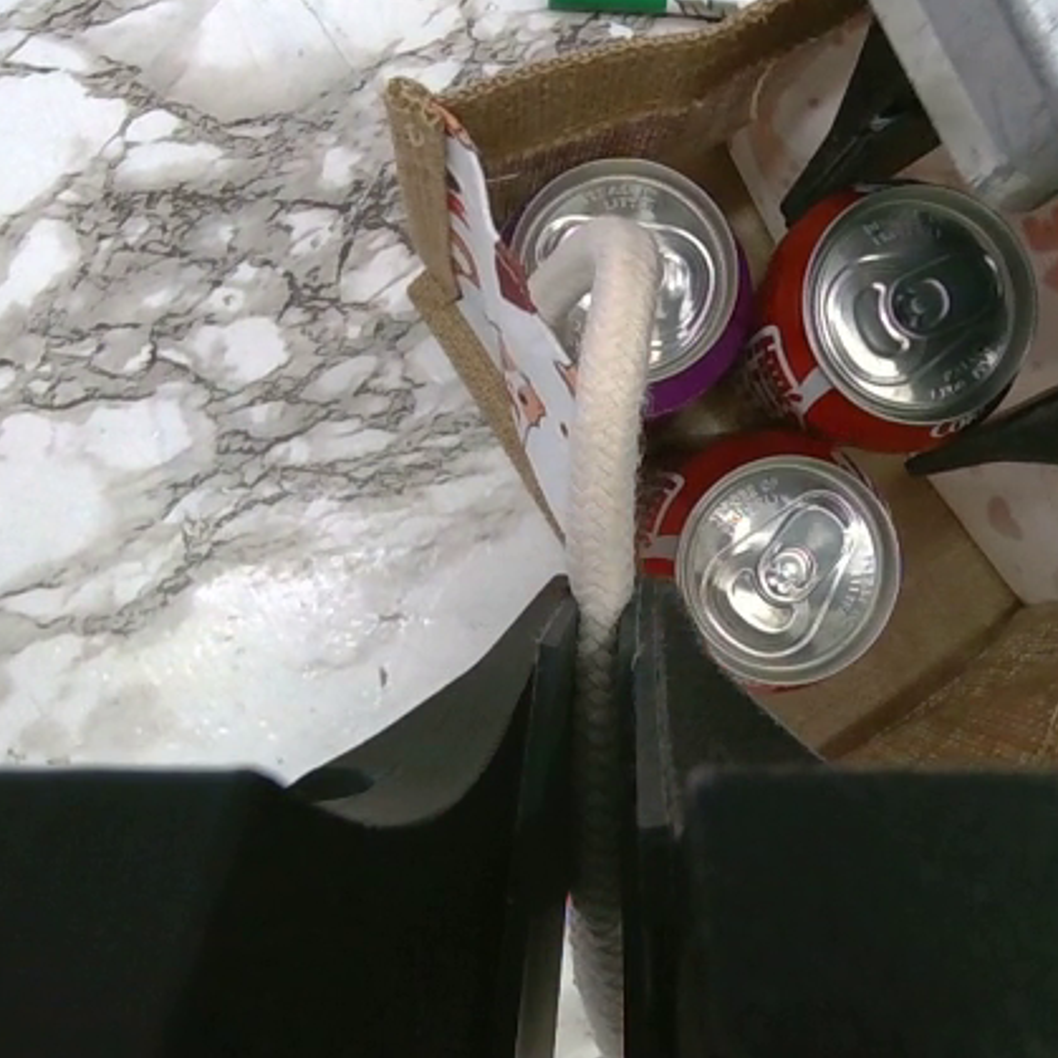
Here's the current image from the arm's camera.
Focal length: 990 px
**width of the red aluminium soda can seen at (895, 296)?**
Roughly 6.5 cm.

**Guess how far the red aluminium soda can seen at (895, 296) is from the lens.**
Roughly 23.9 cm.

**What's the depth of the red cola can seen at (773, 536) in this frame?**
Roughly 23.3 cm.

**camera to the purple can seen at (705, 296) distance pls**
Roughly 23.6 cm.

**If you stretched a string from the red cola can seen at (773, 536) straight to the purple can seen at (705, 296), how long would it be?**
Roughly 5.9 cm.

